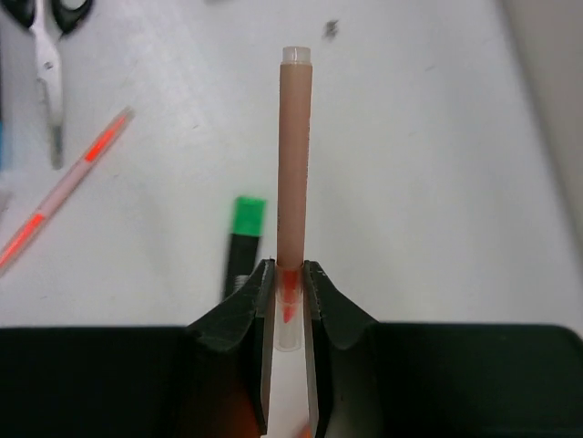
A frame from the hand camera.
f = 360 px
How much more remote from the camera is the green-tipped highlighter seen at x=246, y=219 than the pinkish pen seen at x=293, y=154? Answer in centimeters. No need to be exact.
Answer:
18 cm.
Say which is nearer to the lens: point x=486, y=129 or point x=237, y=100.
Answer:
Point x=237, y=100.
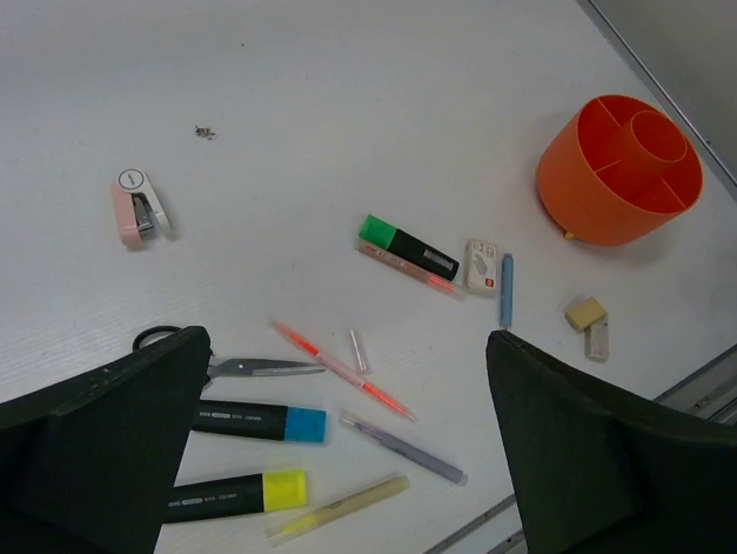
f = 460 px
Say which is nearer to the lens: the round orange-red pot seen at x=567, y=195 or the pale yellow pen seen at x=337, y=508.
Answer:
The pale yellow pen.
